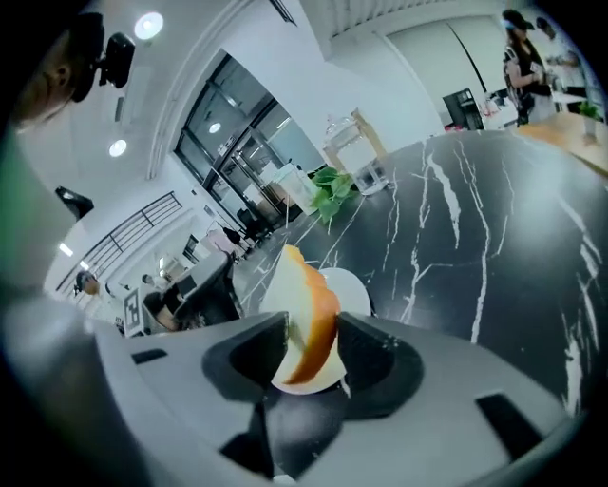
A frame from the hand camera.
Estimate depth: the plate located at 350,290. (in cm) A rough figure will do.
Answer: Measured from the camera, the plate located at 350,290 is 15 cm away.
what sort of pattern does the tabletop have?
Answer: it's got jagged white veins running across a dark surface, like marble.
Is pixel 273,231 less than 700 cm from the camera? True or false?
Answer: true
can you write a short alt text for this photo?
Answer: a fisheye view of a gripper holding a piece of bread over a dark table in a bright, busy room.
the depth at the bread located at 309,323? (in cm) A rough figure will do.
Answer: Seen from the camera, the bread located at 309,323 lies at a depth of 9 cm.
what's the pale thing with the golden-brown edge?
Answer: it looks like a slice or wedge of bread with a browned crust.
